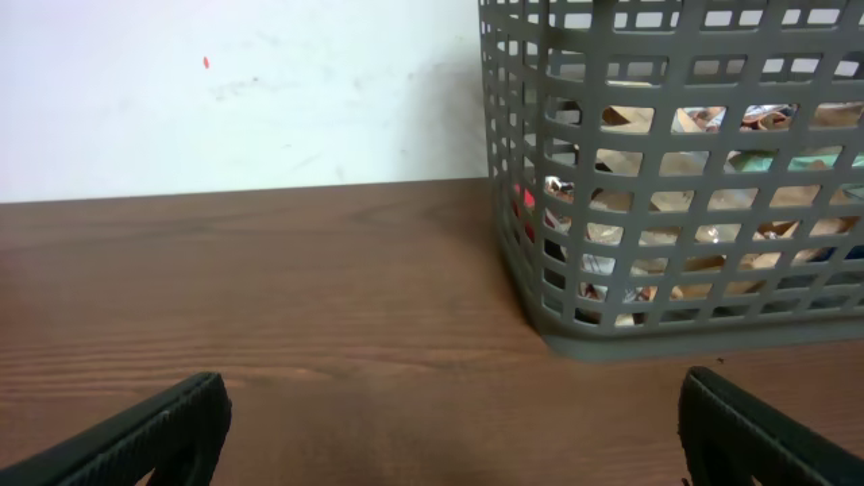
so is the basket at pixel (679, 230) left of the tool tip or what
Return a boolean.
false
Distance of the basket from the lens in inches? Number only.
10.1
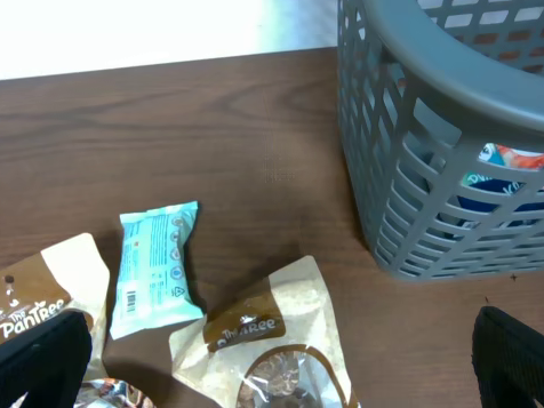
so is the teal packet at pixel (153, 304) left of the tool tip or what
Return a boolean.
true
Distance of the tan PanTree pouch at pixel (257, 354) from the lens in inches? Number only.
11.6
